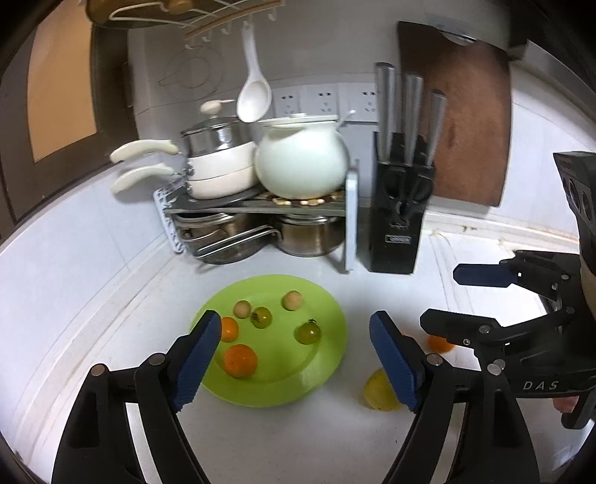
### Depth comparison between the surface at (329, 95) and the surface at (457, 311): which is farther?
surface at (329, 95)

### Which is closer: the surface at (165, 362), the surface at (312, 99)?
surface at (165, 362)

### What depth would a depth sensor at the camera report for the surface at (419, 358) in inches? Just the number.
2.8

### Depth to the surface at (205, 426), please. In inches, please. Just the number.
7.6

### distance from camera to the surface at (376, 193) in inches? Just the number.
12.5

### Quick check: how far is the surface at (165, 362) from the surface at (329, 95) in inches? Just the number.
20.1

